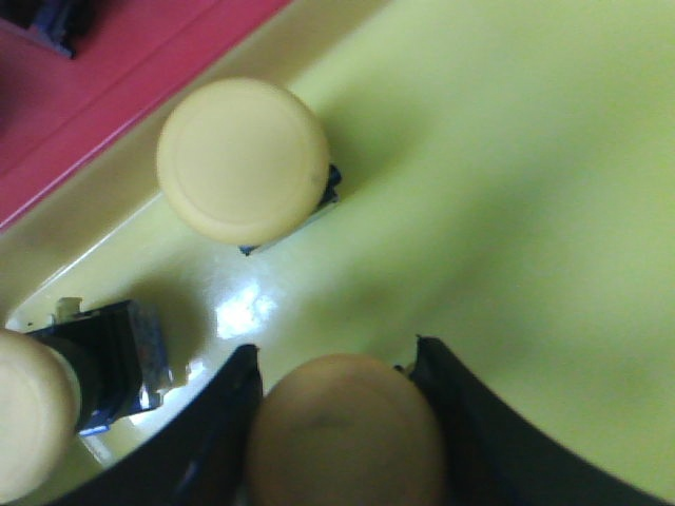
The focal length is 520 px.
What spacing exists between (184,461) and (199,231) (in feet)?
0.191

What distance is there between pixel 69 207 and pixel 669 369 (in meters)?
0.215

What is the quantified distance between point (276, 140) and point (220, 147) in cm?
1.3

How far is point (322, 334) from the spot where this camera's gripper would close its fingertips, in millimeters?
74

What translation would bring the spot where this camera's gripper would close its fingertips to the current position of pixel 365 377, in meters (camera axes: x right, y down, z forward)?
(0.003, -0.008, -0.024)

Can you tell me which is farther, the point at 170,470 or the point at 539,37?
the point at 539,37

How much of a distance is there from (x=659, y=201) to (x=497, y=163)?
60mm

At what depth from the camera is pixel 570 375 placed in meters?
0.188

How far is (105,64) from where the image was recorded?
0.194 m

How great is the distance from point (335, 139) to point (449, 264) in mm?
62

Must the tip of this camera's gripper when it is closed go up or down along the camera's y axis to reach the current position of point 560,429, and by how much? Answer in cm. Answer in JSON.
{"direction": "down", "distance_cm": 3.5}

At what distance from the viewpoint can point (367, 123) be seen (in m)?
0.194

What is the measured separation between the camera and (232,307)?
0.624 ft

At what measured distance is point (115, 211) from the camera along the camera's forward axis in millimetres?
186

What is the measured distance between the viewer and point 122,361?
6.21 inches

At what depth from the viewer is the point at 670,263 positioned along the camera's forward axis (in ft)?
0.623

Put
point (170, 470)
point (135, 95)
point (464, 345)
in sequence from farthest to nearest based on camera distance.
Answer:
1. point (464, 345)
2. point (135, 95)
3. point (170, 470)

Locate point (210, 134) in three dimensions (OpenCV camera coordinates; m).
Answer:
(-0.028, -0.024, 0.116)

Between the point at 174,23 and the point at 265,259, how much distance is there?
0.310 feet

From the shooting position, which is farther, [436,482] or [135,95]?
[135,95]

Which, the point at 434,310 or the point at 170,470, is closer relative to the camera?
the point at 170,470

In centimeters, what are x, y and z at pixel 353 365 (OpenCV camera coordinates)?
(0.4, 2.3, 9.5)

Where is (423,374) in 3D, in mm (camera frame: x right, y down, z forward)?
(18, 27, 104)

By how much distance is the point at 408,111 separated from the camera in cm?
19.4

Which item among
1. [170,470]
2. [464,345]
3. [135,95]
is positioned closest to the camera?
[170,470]

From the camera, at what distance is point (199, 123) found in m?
0.116

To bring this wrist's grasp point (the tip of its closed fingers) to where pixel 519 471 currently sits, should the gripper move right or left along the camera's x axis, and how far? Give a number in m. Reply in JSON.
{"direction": "right", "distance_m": 0.020}
